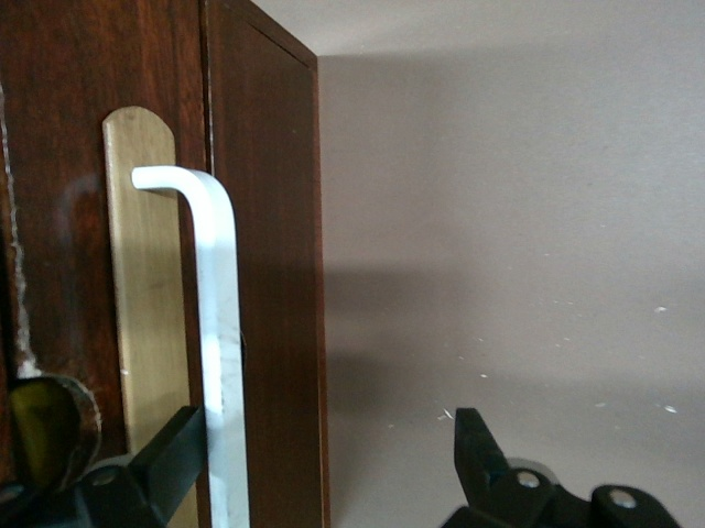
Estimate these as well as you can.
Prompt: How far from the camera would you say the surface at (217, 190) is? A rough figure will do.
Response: about 14 cm

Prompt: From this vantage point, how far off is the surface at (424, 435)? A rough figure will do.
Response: about 28 cm

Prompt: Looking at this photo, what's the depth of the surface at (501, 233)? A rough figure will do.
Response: about 25 cm

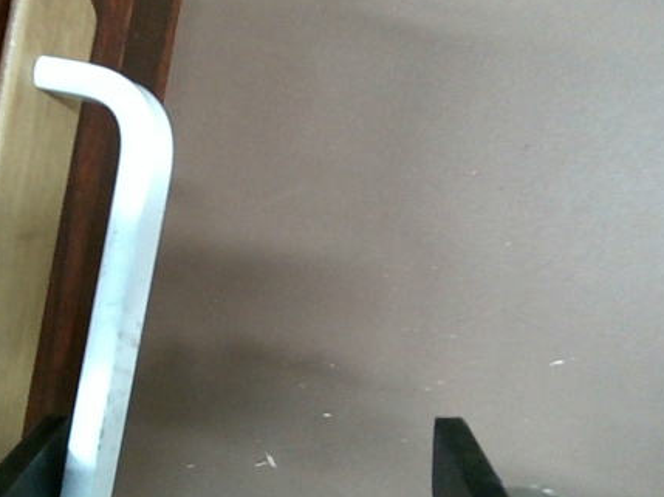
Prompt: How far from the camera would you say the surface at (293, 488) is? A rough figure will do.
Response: about 28 cm

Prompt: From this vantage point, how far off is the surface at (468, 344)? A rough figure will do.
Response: about 26 cm

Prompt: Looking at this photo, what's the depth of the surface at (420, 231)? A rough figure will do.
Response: about 26 cm

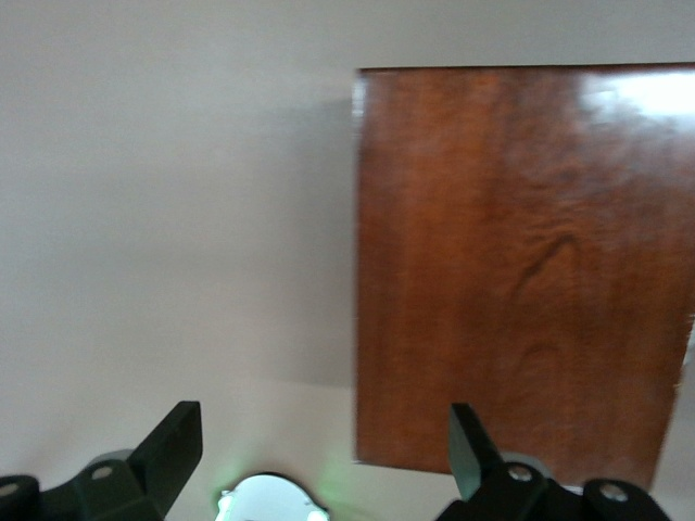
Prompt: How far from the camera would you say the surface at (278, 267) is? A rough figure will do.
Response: about 58 cm

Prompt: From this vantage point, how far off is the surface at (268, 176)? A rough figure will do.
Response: about 55 cm

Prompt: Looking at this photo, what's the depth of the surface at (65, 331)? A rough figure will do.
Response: about 68 cm

